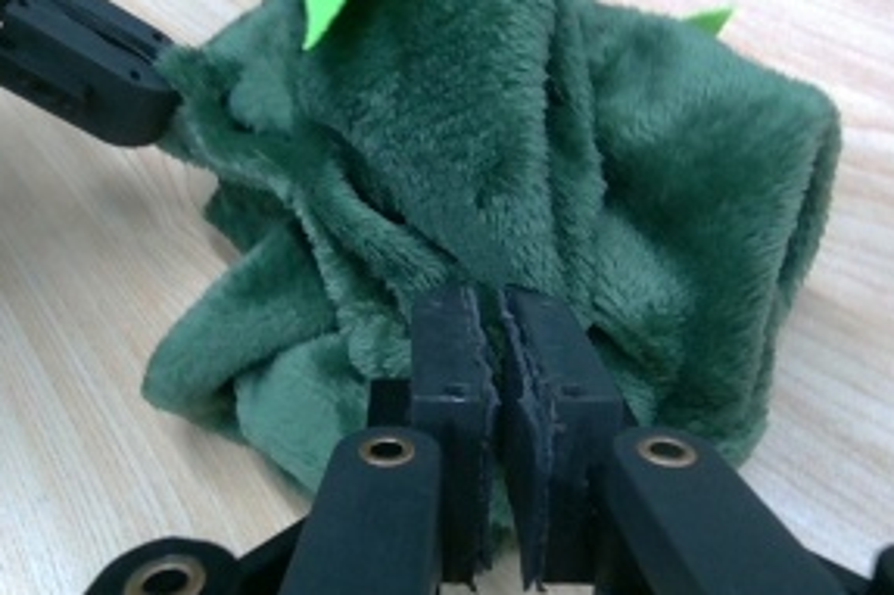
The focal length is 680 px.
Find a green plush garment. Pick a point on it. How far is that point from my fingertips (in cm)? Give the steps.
Where the fingertips would meet: pixel (479, 338), depth: about 11.2 cm
Green plush garment: pixel (515, 135), depth: about 11.9 cm
Ahead = object depth - fingertip depth = 11.9 - 11.2 = 0.7 cm
Right of the fingertips: about 0.7 cm
Down from the fingertips: about -3.5 cm
Distance = sqrt(ahead^2 + right^2 + down^2) = sqrt(0.7^2 + 0.7^2 + (-3.5)^2) = 3.6 cm
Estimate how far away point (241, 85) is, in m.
0.161
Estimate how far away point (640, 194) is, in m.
0.123
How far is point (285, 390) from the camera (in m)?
0.132
